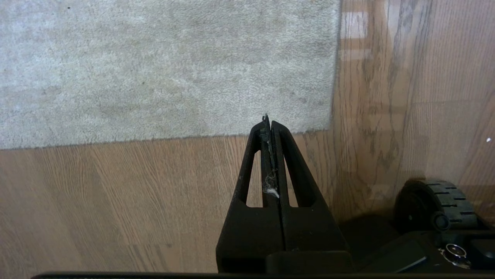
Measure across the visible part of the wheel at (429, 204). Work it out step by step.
True span: about 13.5 cm
Opposite edges: (394, 207), (469, 202)
Span in the image = sqrt((469 - 394)^2 + (207 - 202)^2) = 75 px
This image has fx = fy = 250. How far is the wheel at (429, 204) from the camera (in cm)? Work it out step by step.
Distance = focal length * true span / span in the image = 250 * 13.5 / 75 = 45.0 cm
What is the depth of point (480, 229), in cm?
37.4
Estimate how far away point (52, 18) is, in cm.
40.6
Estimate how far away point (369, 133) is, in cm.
48.3
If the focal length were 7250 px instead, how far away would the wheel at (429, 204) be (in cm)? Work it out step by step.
Distance = focal length * true span / span in the image = 7250 * 13.5 / 75 = 1305.0 cm
